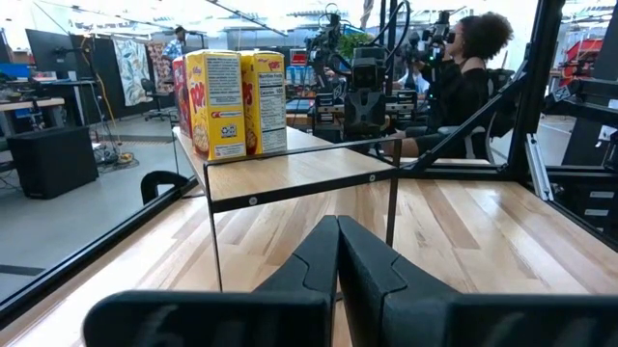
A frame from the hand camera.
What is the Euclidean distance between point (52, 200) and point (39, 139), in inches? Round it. 22
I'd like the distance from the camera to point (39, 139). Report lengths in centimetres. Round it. 261
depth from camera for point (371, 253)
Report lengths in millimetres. 76
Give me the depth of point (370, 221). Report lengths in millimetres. 541
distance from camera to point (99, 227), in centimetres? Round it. 229
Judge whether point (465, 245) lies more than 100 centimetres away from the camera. No.
